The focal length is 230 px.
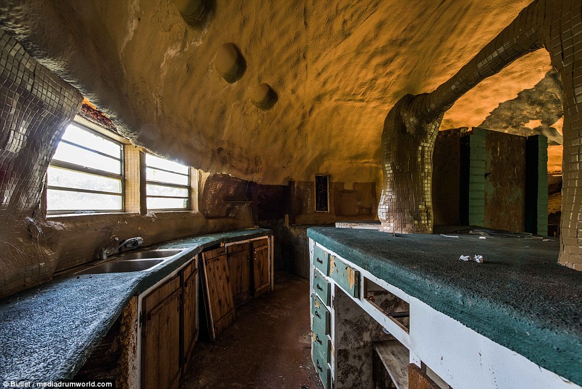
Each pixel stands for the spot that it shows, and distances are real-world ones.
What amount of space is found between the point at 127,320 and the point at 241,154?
9.63 feet

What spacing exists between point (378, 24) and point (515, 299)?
3.47m

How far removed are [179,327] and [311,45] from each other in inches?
138

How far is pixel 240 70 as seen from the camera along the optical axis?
2.88 metres

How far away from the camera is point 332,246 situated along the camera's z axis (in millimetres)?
1515

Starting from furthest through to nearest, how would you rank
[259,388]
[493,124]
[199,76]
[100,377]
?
[493,124] > [199,76] > [259,388] > [100,377]

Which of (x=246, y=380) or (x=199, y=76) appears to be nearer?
(x=246, y=380)

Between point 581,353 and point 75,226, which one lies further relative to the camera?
point 75,226

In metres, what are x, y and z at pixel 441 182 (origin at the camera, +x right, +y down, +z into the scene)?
(1.60, -0.13, 2.46)

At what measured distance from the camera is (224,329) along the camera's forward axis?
2.81 m

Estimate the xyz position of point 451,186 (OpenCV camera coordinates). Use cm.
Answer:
(168, -8, 243)

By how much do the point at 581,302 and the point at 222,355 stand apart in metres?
2.68

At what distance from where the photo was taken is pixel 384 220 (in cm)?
185

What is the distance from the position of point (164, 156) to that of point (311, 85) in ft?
7.94

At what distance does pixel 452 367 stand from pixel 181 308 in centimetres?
198

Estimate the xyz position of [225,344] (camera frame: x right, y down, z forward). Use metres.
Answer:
(-0.72, 1.64, 2.54)

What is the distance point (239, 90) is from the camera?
10.1 feet

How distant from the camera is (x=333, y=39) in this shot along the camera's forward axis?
3014mm

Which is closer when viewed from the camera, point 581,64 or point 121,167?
point 581,64

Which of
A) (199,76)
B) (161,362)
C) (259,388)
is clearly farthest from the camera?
(199,76)

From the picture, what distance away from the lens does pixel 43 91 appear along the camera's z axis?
4.03 feet

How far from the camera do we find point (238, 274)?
3354 mm

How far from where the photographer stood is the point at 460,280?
676mm
